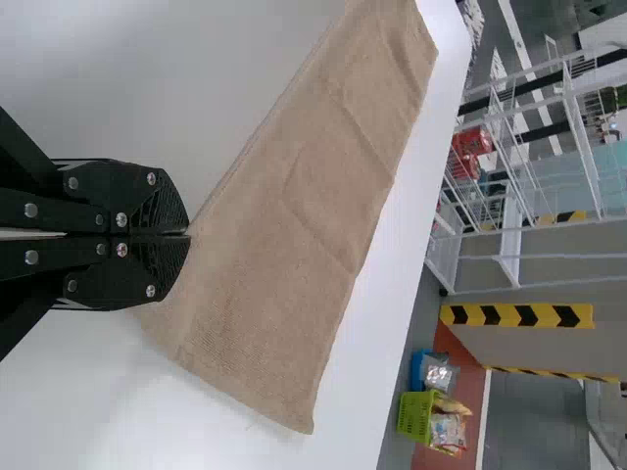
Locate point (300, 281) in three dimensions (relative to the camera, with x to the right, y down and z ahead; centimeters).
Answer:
(-1.9, 5.4, 42.7)

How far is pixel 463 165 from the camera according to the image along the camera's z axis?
1.788 meters

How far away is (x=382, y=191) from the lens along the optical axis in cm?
57.9

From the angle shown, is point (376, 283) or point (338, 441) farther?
point (376, 283)

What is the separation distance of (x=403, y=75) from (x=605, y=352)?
2.179 m

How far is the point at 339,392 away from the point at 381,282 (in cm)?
16.4

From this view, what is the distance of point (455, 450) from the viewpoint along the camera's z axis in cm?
181.1

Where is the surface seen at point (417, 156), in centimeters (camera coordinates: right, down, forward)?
(17.7, -13.6, 68.6)

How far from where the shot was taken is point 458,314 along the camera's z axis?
2363mm

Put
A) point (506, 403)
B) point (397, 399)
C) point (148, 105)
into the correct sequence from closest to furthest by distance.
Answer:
1. point (148, 105)
2. point (397, 399)
3. point (506, 403)

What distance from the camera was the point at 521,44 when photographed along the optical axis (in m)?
5.201

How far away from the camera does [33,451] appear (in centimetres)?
23.7

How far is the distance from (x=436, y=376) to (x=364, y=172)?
182.1 cm

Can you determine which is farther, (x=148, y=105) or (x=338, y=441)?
(x=338, y=441)

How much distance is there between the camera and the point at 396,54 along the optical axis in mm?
672

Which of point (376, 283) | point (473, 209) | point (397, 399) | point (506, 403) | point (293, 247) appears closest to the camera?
point (293, 247)

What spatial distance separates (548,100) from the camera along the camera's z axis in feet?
4.507

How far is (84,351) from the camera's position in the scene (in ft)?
0.869

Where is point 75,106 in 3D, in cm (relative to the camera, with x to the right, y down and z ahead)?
(-17.8, -9.4, 28.2)

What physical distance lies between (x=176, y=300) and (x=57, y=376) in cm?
9.5

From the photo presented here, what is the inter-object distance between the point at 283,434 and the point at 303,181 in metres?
0.270

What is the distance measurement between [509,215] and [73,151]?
2.254 m

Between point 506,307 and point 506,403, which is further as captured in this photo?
point 506,403
